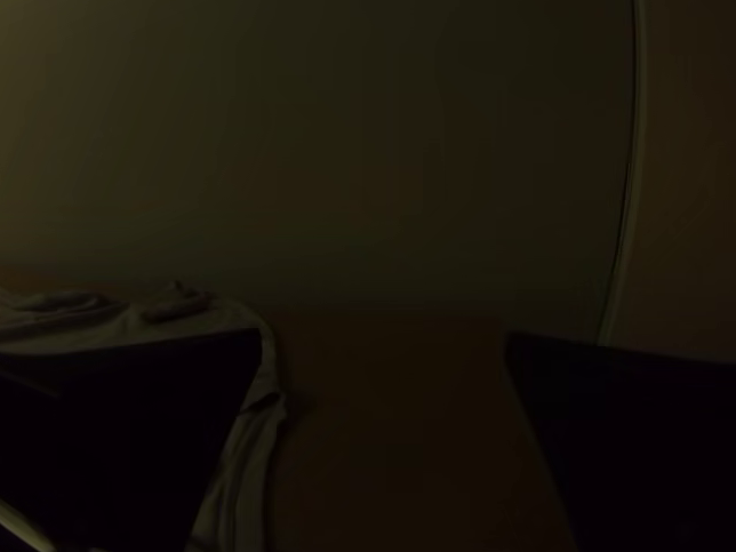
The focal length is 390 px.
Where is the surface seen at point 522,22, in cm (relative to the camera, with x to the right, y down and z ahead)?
(25.6, -41.8, 51.5)

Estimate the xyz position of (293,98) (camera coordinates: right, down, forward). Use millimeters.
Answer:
(-111, -255, 521)

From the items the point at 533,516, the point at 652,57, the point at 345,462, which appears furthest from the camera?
the point at 652,57

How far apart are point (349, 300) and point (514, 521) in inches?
17.12

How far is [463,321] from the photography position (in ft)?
1.844

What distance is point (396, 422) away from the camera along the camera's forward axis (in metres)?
0.323

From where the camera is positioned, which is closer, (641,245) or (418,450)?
(418,450)

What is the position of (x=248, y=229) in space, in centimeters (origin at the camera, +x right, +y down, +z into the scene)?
(-17.8, -6.8, 56.5)

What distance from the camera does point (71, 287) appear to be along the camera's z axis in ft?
1.796

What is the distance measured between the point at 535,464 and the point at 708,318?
0.789 meters

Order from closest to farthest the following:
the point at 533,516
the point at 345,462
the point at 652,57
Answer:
the point at 533,516
the point at 345,462
the point at 652,57

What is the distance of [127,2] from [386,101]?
1.589ft

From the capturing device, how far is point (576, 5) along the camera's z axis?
509mm

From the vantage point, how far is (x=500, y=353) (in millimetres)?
459

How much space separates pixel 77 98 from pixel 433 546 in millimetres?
755

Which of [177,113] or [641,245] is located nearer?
[177,113]

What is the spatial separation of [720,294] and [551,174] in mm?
584

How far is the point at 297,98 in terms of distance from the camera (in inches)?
20.57

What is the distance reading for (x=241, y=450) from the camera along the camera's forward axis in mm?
262

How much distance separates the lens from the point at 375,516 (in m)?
0.219

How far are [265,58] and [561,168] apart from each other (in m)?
0.506

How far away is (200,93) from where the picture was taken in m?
0.504

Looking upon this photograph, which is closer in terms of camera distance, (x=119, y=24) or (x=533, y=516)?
(x=533, y=516)
